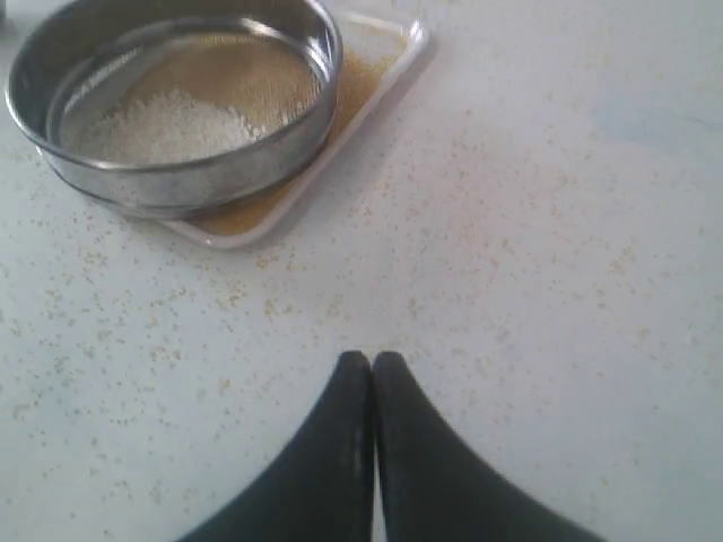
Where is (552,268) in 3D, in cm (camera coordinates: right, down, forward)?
(10.9, 1.1, 31.7)

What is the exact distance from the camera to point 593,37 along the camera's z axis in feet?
1.46

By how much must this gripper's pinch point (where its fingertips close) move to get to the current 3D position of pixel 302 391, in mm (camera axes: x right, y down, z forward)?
(-31, 38, 159)

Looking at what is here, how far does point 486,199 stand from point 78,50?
1.009 feet

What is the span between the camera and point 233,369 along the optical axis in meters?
0.29

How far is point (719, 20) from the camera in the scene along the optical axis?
1.479 ft

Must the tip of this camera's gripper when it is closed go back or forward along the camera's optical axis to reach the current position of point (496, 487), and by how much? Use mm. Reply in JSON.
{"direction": "back", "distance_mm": 52}

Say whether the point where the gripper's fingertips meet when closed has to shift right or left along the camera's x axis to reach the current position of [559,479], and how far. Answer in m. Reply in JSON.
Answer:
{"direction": "right", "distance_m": 0.087}

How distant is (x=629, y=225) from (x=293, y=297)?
0.20 meters

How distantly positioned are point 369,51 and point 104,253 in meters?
0.25

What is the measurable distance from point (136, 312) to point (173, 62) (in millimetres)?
223

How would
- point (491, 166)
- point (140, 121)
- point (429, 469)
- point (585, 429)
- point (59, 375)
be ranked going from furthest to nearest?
point (140, 121) > point (491, 166) > point (59, 375) > point (585, 429) > point (429, 469)

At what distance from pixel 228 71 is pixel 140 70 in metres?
0.07

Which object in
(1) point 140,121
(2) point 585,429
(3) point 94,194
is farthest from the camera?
(1) point 140,121

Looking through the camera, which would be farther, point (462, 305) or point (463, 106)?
point (463, 106)

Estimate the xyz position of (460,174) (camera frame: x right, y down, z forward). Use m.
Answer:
(0.065, -0.048, 0.363)

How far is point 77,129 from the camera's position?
40.4 cm

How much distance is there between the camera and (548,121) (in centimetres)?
38.9

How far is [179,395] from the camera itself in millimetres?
281

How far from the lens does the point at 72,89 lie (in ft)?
1.31

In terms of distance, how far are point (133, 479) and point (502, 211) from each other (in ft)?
0.81

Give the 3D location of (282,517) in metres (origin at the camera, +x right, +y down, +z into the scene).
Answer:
(-0.009, 0.031, 0.064)

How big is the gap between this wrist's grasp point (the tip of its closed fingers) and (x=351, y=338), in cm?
17.7

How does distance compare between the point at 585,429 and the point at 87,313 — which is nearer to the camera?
the point at 585,429

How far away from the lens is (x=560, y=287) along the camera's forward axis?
1.014ft

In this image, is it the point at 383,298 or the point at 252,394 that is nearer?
the point at 252,394

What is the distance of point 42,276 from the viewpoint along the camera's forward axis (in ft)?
1.09
